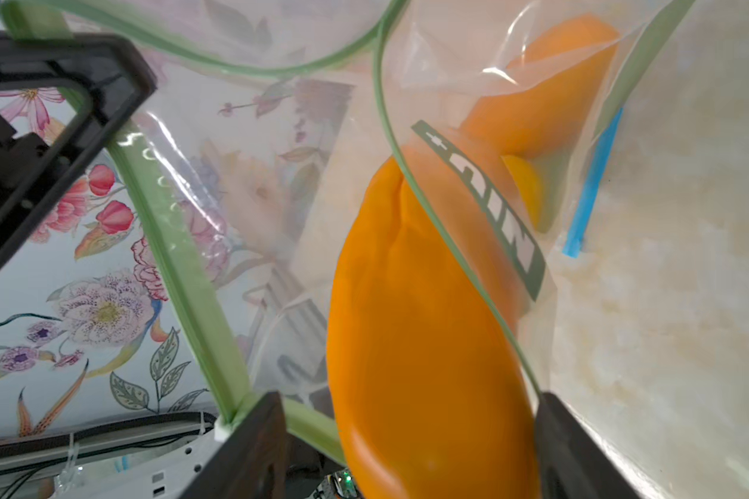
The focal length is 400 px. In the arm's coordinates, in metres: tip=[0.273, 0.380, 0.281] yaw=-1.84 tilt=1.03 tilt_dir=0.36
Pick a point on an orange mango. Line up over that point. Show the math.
Orange mango: at (427, 376)
Going straight down, the gripper lands at: (418, 421)
Offset right in the image: about 0.001 m
Offset up in the image: about 0.010 m
Image right, in the arm's axes = (cos(yaw), sin(yaw)) = (cos(-1.84), sin(-1.84)) = (-0.266, -0.964)
Image up, in the arm's axes = (-sin(yaw), cos(yaw)) = (0.964, -0.266)
Move = offset right * image right + offset up * image up = 0.001 * (-0.266, -0.964) + 0.010 * (0.964, -0.266) = (0.009, -0.004) m
Goal = tip + move = (0.273, 0.380) + (0.009, -0.004) = (0.282, 0.376) m
Length of the move = sqrt(0.009^2 + (-0.004)^2) = 0.010 m
Lined up before moving (within 0.02 m)? 0.010 < 0.02, so yes
